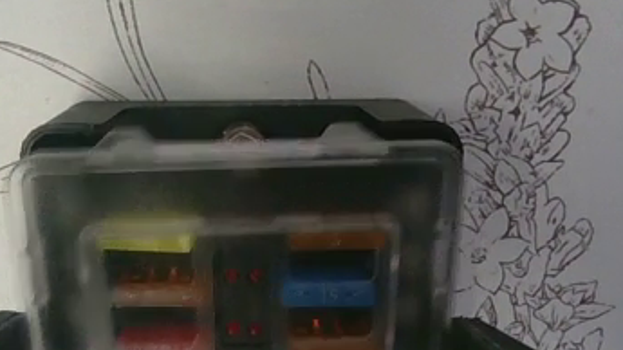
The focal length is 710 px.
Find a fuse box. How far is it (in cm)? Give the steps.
Position in the image: (237, 266)
Edge pixels: (30, 317), (449, 313)
Span in pixels = sqrt((449 - 30)**2 + (317 - 313)**2) = 419 px
Actual span ~ 8.5 cm
Distance from the camera = focal length * actual span / span in pixels = 710 * 8.5 / 419 = 14.4 cm
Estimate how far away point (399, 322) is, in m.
0.145
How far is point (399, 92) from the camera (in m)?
0.165
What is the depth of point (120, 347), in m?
0.146
